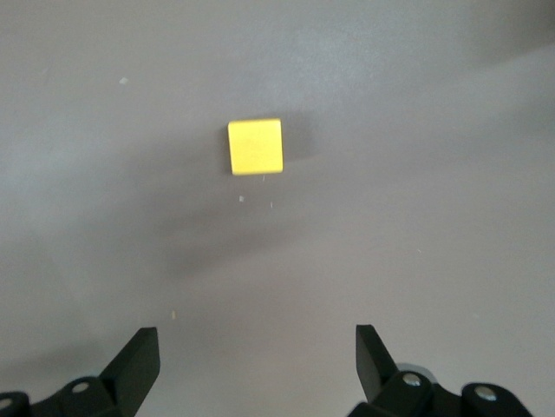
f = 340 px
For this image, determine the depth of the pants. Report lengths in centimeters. Not found.
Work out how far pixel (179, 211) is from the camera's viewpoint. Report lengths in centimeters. 38.1 cm.
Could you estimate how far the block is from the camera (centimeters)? 33.1 cm.
